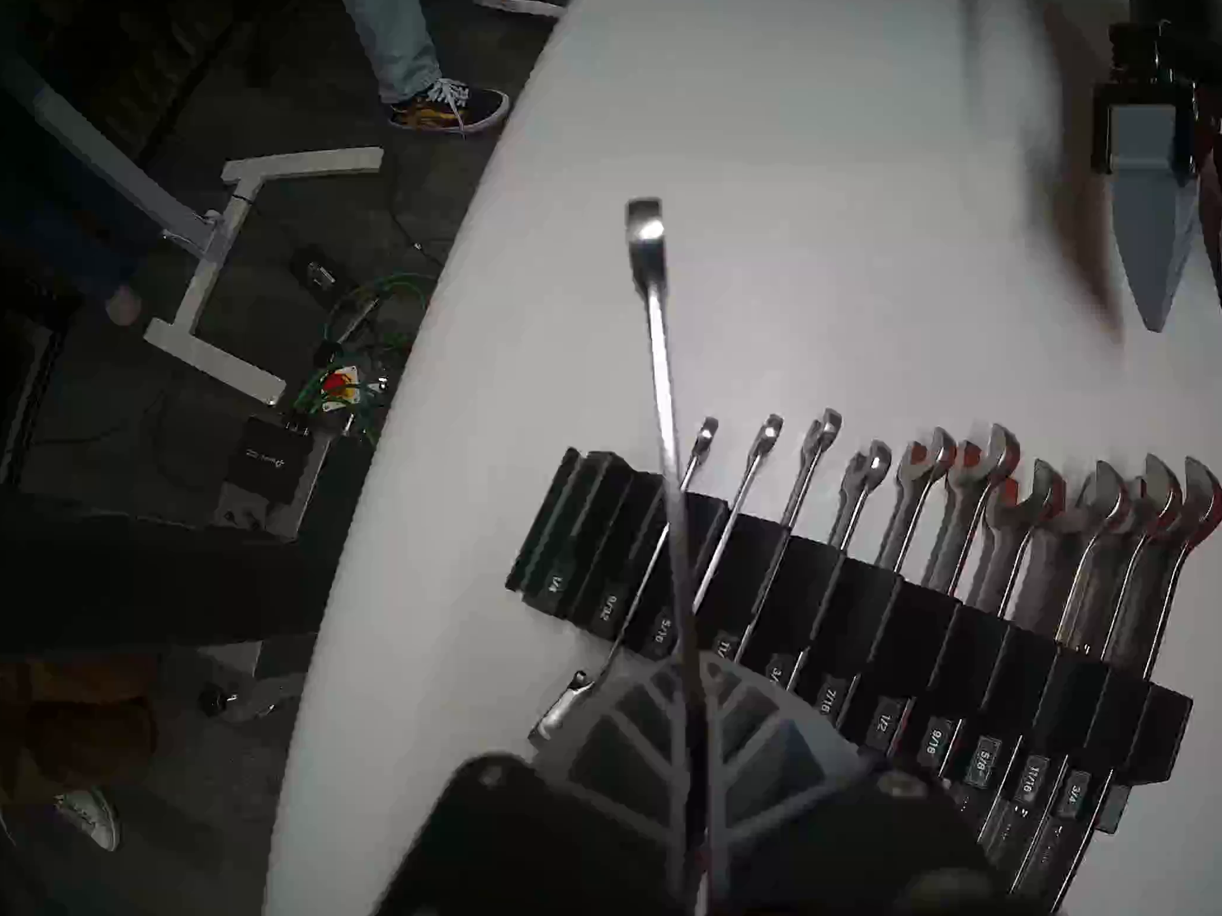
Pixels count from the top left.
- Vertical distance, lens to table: 204 mm.
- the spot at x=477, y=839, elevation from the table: 135 mm.
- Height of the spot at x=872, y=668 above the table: 36 mm.
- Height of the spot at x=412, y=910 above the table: 144 mm.
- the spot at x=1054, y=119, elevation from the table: 0 mm.
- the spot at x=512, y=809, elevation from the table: 130 mm.
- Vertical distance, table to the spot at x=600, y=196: 0 mm.
